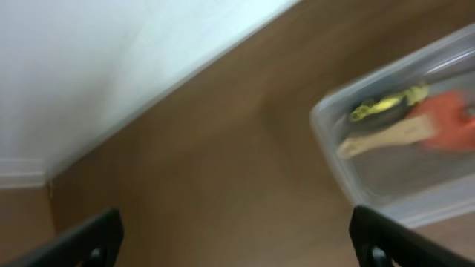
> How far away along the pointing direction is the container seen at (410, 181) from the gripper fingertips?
roughly 22.5 centimetres
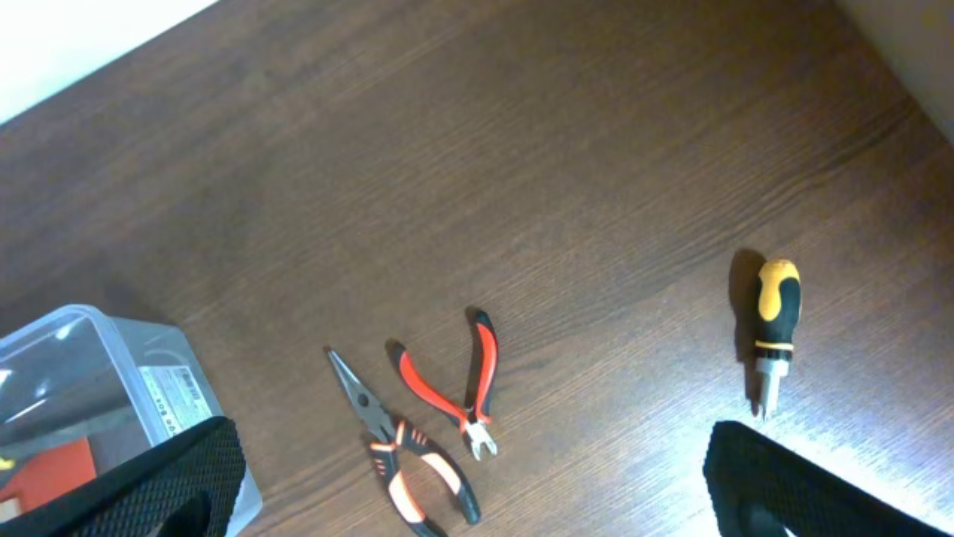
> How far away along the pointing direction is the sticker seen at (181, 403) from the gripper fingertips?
roughly 18.0 centimetres
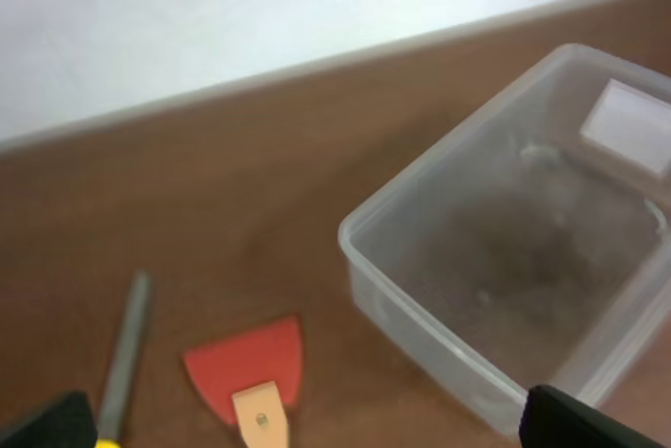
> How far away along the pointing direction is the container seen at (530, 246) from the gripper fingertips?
roughly 30.5 centimetres
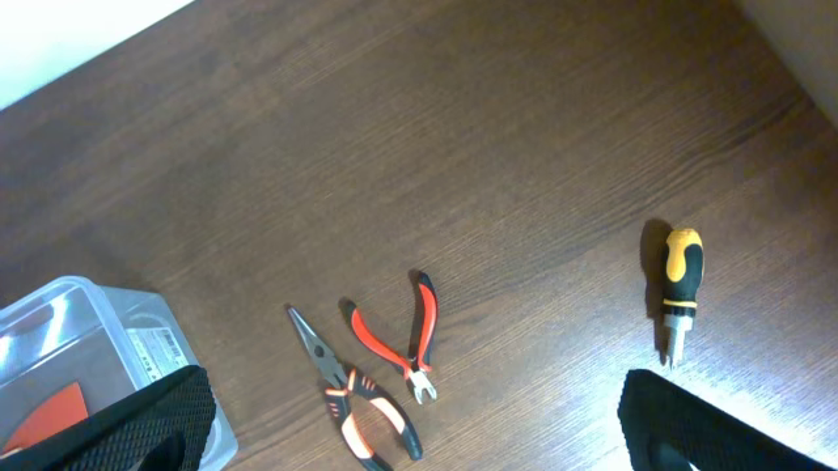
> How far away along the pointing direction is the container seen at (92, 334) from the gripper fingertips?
roughly 23.7 centimetres
